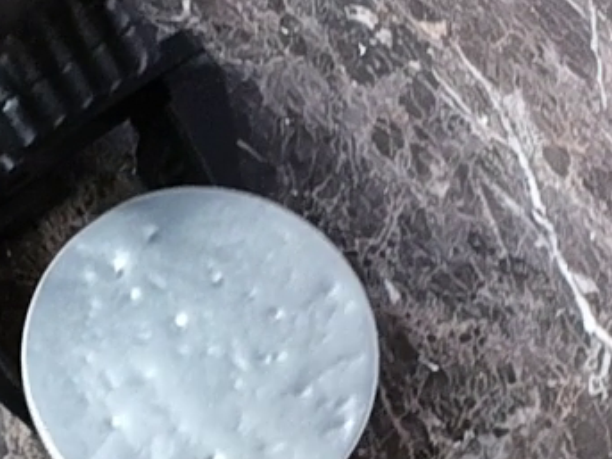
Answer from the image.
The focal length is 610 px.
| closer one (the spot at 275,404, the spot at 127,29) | spot at 127,29 |
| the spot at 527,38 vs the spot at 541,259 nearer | spot at 541,259 |
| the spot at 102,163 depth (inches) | 8.7 |
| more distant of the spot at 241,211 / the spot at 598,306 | spot at 598,306 |
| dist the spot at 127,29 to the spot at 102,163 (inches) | 5.6 |
